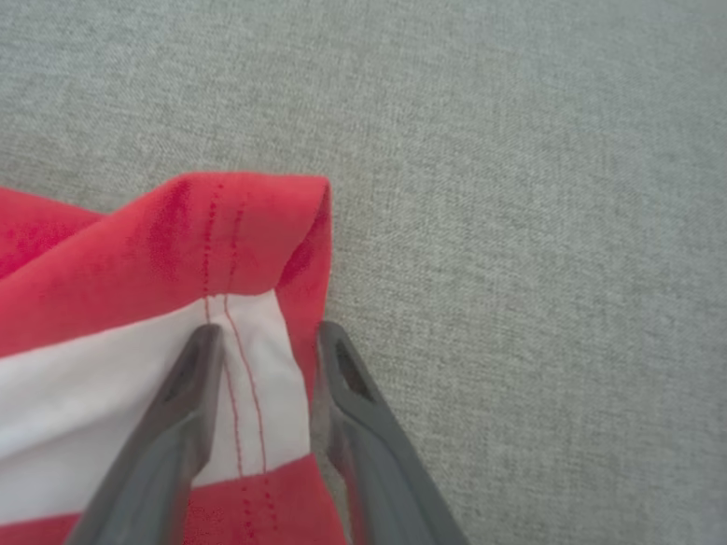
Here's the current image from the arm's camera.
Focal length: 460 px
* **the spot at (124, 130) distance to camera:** 0.12 m
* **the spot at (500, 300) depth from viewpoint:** 0.13 m
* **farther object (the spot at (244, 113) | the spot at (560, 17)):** The spot at (560, 17)
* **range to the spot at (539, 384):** 0.12 m
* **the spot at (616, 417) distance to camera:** 0.12 m
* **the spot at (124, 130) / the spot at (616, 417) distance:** 0.15 m
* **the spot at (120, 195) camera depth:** 0.11 m
